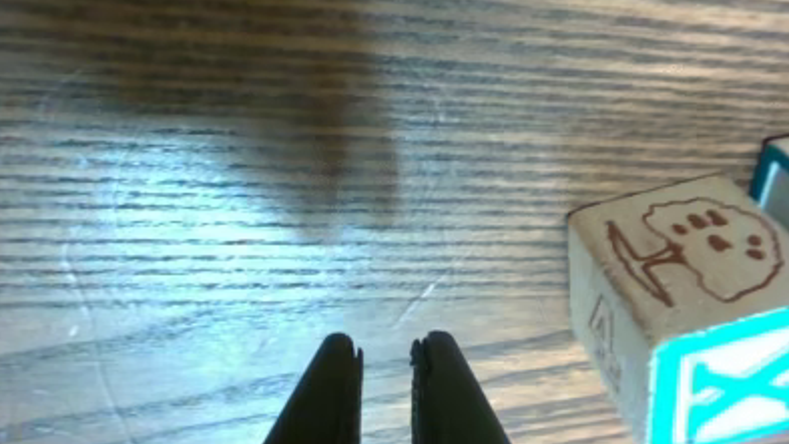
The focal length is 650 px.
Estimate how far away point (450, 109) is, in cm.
9.9
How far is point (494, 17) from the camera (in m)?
0.093
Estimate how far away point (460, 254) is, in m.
0.114
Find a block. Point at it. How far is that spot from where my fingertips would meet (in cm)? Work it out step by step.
Where the fingertips would meet: pixel (372, 369), depth ≈ 9.5 cm
Block: pixel (711, 308), depth ≈ 9.0 cm
Forward = object depth - fingertip depth = 9.0 - 9.5 = -0.5 cm
Right of the fingertips ≈ 4.7 cm
Down from the fingertips ≈ -1.0 cm
Distance = √(forward² + right² + down²) = √((-0.5)² + 4.7² + (-1.0)²) = 4.8 cm
